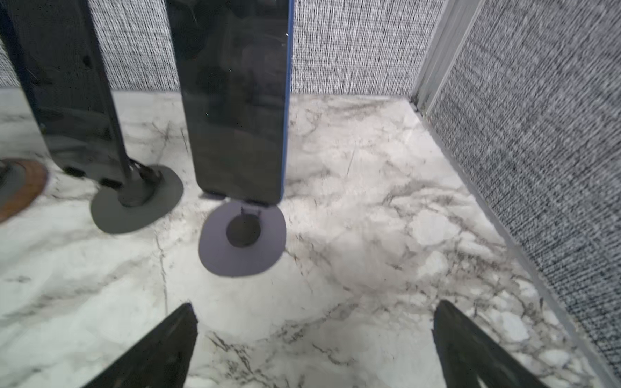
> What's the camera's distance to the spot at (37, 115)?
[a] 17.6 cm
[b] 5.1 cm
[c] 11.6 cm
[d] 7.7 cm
a
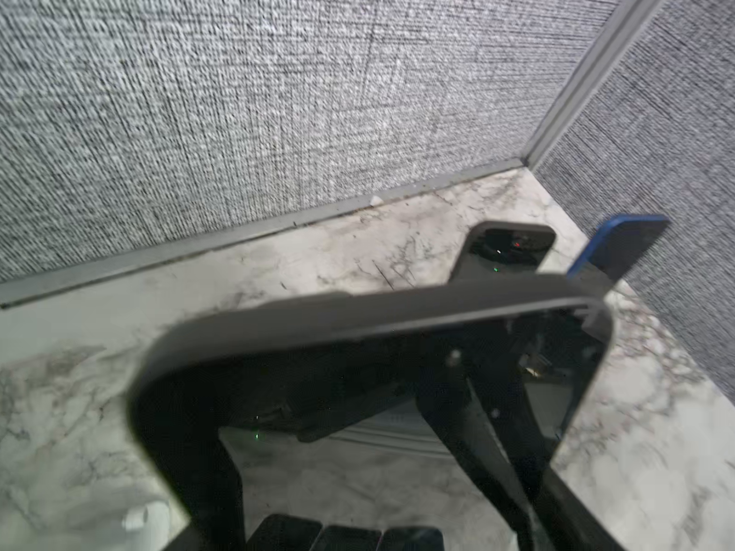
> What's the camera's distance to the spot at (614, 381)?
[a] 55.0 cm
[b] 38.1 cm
b
